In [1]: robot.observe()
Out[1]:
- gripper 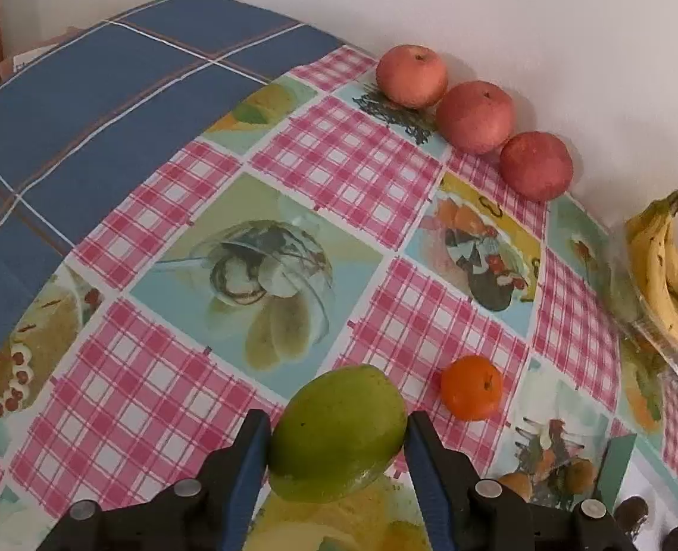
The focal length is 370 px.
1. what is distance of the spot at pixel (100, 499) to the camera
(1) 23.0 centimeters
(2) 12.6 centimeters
2
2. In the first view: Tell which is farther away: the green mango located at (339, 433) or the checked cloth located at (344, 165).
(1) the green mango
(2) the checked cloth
2
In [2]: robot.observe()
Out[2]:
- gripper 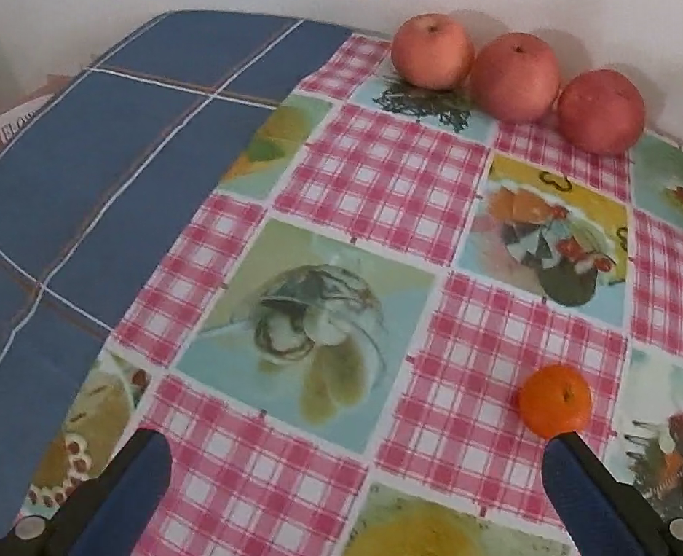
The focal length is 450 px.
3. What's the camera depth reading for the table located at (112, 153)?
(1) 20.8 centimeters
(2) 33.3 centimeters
2
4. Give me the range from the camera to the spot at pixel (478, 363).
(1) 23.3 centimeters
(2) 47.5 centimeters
1
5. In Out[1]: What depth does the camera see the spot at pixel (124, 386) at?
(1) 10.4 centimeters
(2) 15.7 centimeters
2
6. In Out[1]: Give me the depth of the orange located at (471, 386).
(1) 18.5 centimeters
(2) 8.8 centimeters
1
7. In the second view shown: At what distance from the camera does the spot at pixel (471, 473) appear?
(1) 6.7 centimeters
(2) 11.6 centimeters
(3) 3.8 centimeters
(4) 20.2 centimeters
4
